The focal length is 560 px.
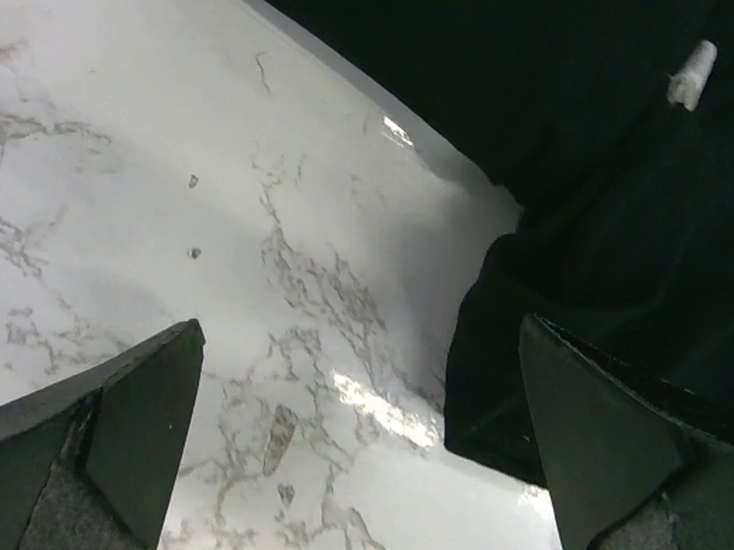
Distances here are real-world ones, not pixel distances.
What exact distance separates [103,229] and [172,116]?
41 mm

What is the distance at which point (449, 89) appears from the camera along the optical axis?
0.159 m

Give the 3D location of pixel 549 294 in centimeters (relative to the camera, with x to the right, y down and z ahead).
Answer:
(5.5, 0.6, 16.6)

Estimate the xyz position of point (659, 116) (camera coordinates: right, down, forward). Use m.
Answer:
(0.081, -0.044, 0.152)

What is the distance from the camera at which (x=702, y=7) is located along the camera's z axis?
5.65 inches

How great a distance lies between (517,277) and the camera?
0.169 m

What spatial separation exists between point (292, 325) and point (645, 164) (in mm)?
119

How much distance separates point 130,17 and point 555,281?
0.148m

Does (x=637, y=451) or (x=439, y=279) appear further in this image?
(x=439, y=279)

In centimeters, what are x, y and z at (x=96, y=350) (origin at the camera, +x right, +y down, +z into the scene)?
(-8.7, 2.4, 17.6)

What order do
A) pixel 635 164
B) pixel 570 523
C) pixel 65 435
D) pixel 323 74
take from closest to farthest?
1. pixel 65 435
2. pixel 570 523
3. pixel 635 164
4. pixel 323 74

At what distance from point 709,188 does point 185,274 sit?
0.160m

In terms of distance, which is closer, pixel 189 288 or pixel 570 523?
pixel 570 523

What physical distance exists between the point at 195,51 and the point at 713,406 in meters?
0.159

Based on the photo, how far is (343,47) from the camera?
16.9 centimetres

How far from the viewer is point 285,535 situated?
20.3 cm

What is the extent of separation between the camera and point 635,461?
87 millimetres

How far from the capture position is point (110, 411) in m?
0.096

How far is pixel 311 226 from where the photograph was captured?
7.19 inches

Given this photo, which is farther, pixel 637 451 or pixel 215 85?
pixel 215 85

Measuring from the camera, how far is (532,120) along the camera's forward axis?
0.152 meters

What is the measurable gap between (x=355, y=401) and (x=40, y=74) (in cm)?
14.3

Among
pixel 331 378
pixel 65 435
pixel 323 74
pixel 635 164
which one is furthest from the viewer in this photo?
pixel 331 378
